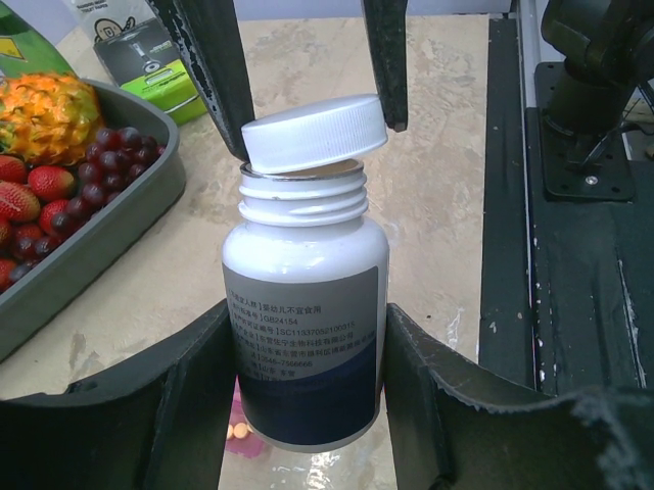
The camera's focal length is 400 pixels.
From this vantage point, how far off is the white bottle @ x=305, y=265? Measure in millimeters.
around 101 millimeters
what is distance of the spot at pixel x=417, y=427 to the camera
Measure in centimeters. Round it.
around 9 centimeters
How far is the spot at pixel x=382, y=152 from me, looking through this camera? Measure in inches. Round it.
around 17 inches
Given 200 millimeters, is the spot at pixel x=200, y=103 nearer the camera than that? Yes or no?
no
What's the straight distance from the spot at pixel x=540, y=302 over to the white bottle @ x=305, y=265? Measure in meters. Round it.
around 0.26 meters
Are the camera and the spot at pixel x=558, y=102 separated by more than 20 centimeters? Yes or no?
yes
